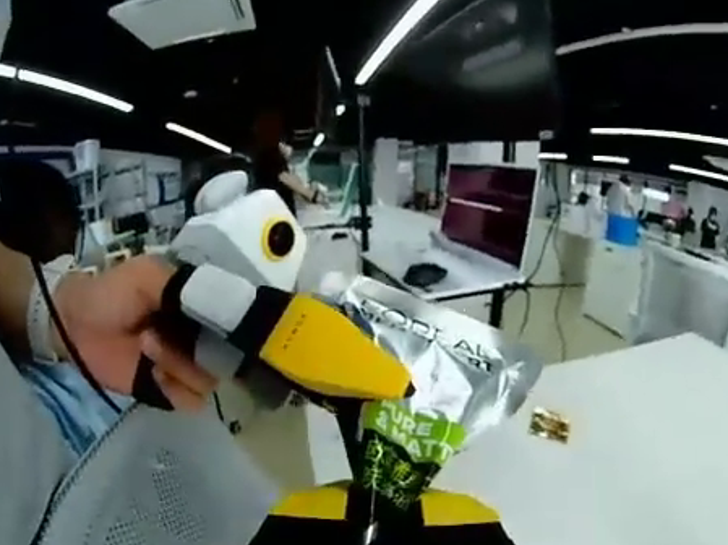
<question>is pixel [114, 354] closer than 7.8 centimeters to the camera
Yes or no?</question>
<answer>No</answer>
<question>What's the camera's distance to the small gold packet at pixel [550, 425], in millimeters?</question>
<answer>407 millimeters from the camera.</answer>
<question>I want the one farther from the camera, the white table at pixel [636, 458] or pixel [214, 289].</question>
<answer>I think the white table at pixel [636, 458].</answer>
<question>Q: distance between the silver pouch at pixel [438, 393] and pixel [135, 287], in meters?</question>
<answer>About 0.161 meters, straight-line.</answer>
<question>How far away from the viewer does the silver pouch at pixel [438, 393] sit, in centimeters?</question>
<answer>10.5 centimeters from the camera.</answer>
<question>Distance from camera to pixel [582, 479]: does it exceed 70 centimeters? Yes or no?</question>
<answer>No</answer>
